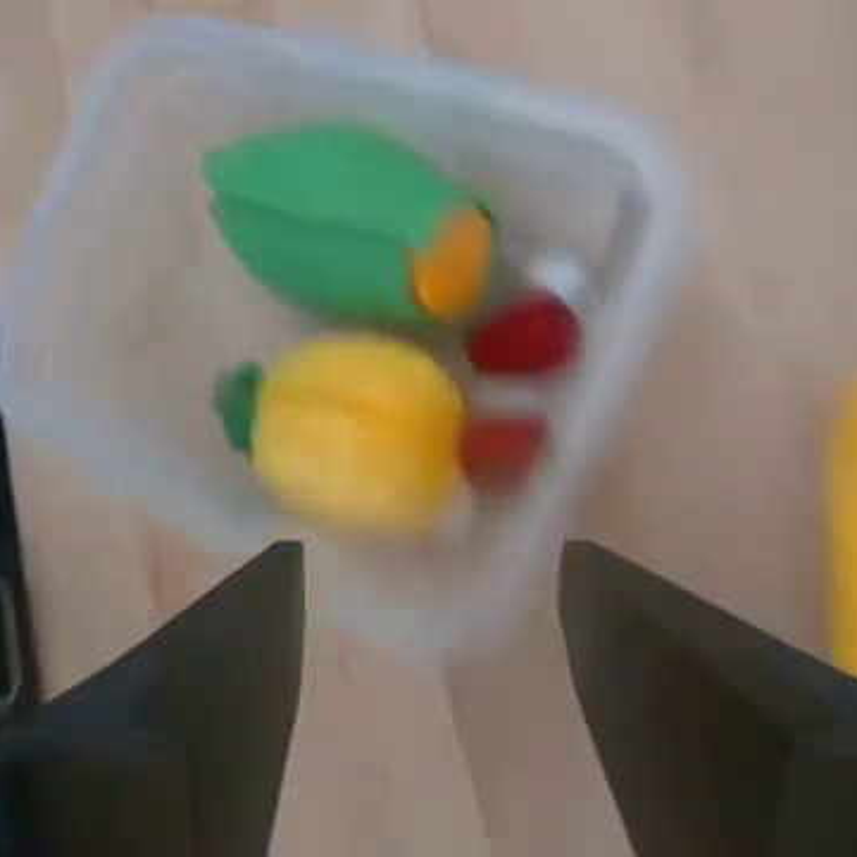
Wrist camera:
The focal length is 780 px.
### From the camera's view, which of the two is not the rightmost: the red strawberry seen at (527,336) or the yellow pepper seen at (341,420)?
the yellow pepper

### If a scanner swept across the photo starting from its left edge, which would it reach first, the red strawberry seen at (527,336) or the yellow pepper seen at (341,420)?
the yellow pepper

